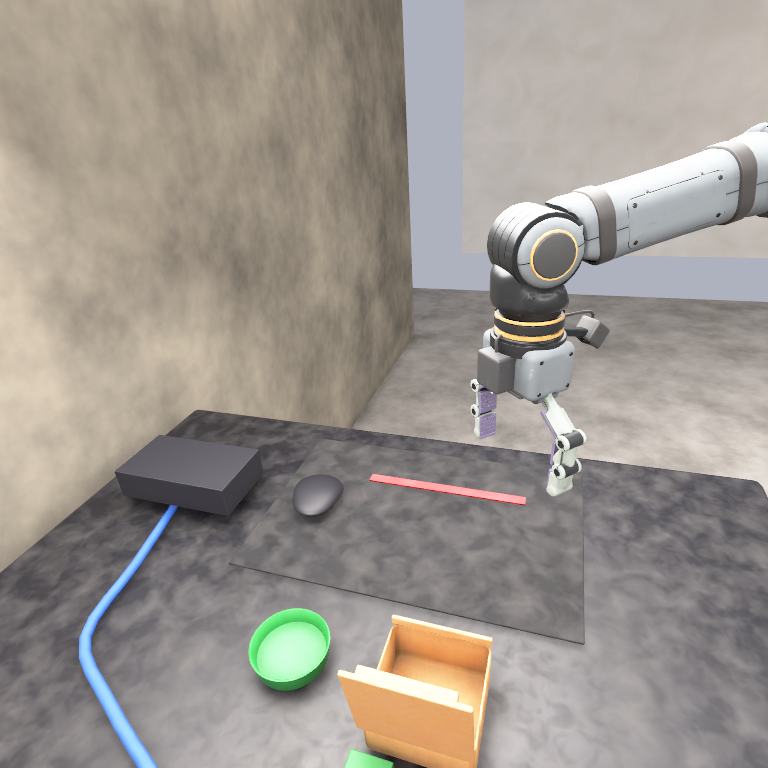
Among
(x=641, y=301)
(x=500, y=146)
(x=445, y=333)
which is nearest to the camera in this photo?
(x=445, y=333)

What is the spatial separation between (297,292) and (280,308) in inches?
5.40

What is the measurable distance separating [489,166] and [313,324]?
3663 mm

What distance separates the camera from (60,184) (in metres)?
0.993

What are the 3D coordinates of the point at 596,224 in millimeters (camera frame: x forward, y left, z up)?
(431, -174, 131)

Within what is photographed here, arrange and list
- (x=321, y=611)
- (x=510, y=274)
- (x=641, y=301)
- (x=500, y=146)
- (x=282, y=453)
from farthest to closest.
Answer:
(x=500, y=146) > (x=641, y=301) > (x=282, y=453) > (x=321, y=611) > (x=510, y=274)

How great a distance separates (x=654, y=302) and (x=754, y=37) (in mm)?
2204

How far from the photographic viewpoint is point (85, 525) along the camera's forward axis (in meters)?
0.990

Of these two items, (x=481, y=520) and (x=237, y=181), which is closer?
(x=481, y=520)

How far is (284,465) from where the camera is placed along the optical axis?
44.03 inches

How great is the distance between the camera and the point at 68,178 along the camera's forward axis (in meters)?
1.008

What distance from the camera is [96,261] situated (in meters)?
1.086

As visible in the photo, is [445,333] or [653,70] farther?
[653,70]

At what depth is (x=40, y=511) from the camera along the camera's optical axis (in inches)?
40.05

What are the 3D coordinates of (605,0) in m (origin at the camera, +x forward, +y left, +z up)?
(4.167, -1.755, 3.039)

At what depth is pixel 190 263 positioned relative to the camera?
53.59 inches

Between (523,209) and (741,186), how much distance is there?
0.606 feet

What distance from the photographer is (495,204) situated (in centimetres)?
513.2

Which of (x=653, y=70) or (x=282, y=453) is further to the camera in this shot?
(x=653, y=70)

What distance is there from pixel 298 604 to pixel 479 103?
5.006 metres

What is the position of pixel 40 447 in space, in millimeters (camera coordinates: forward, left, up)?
(1005, 656, -121)

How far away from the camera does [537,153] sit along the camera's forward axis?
481.5 centimetres

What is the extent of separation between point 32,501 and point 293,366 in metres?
1.054
